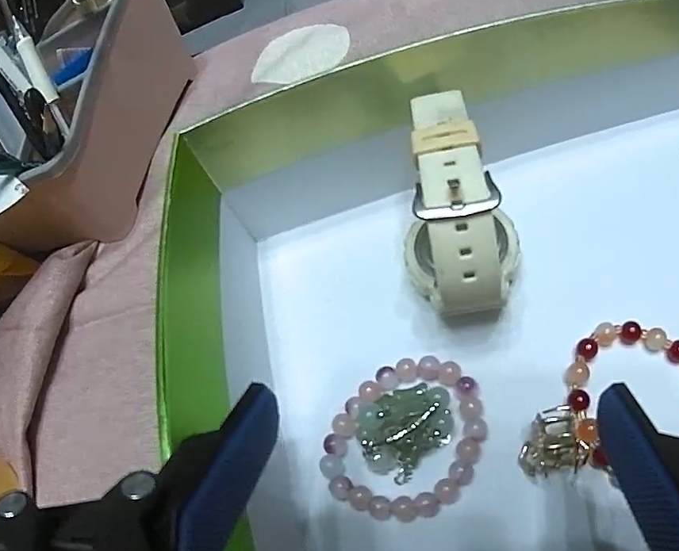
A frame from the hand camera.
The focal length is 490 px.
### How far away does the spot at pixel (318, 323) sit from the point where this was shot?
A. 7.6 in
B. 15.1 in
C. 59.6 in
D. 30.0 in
A

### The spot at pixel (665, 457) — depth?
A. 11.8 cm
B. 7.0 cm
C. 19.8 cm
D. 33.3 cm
B

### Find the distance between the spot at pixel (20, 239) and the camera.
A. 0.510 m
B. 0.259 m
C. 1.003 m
B

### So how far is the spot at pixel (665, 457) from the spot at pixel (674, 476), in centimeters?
0.6 cm

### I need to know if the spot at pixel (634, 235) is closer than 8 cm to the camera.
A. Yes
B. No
B

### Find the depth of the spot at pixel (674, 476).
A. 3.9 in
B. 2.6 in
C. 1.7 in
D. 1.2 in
B

